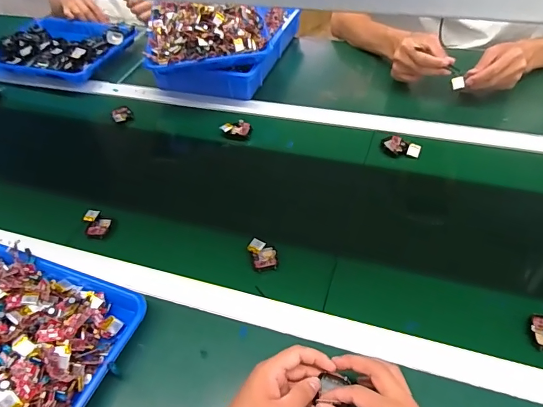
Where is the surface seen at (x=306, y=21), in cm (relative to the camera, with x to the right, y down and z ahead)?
(18.3, -95.2, 233.4)

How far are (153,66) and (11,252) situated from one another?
1.397ft

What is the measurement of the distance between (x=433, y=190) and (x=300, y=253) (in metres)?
0.637

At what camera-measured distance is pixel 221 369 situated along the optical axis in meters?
0.478

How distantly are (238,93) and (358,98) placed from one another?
241 mm

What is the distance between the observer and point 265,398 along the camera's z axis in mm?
375

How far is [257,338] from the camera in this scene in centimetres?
50.4

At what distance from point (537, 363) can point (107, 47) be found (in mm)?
999

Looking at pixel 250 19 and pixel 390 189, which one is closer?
pixel 250 19

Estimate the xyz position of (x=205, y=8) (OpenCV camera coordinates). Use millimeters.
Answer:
(-130, -373, 851)

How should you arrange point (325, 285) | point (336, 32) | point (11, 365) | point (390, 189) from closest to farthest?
point (11, 365) < point (325, 285) < point (336, 32) < point (390, 189)

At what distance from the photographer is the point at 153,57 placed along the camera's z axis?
808 millimetres

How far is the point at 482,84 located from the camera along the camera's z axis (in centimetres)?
76.3

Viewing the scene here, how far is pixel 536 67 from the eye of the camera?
82.7cm

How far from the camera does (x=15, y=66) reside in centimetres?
94.8

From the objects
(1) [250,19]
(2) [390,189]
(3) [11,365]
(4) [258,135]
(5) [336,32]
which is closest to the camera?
(3) [11,365]

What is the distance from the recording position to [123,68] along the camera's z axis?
98.2cm

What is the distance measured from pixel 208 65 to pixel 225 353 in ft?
1.792

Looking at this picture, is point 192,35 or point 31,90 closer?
point 192,35

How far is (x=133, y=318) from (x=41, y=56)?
771mm

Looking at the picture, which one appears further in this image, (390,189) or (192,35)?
(390,189)

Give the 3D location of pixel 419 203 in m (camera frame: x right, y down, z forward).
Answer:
(0.390, 0.007, 1.099)

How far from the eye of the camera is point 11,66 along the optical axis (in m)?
0.950
